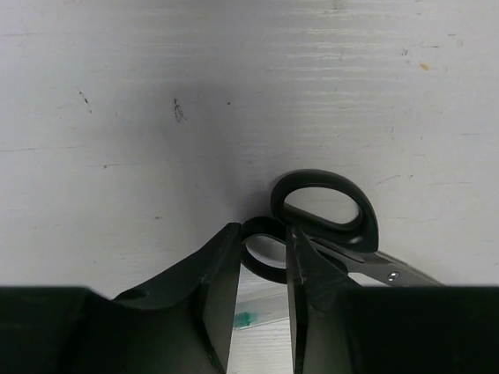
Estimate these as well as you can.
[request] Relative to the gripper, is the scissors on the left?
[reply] No
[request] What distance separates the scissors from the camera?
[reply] 16 cm
